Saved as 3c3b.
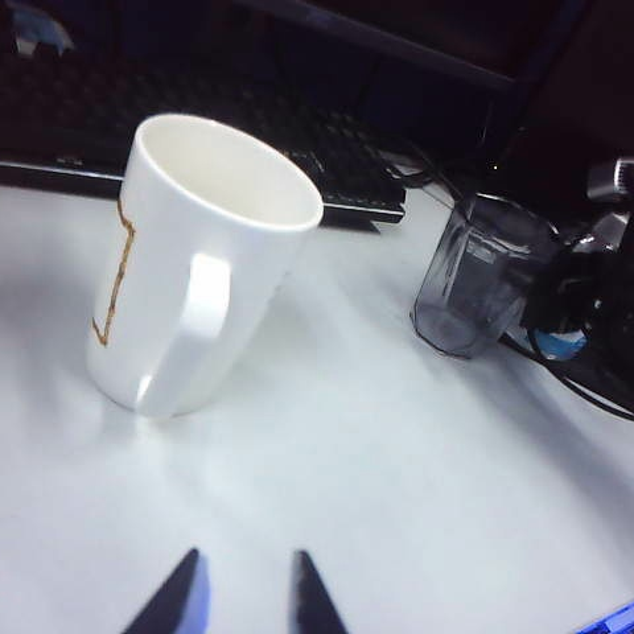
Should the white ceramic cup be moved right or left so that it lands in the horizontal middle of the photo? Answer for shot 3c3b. Right
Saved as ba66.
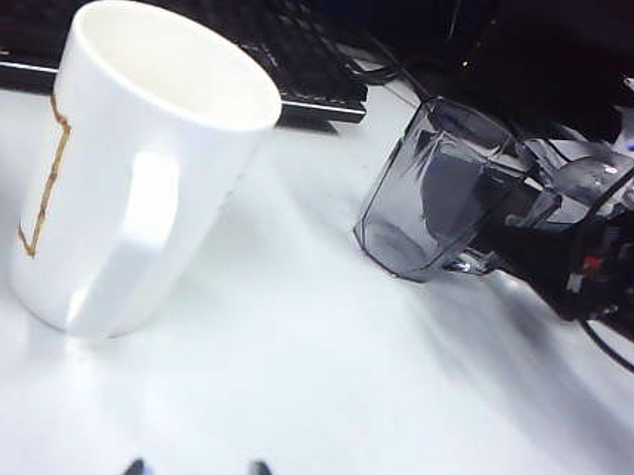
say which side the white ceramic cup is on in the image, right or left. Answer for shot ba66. Left
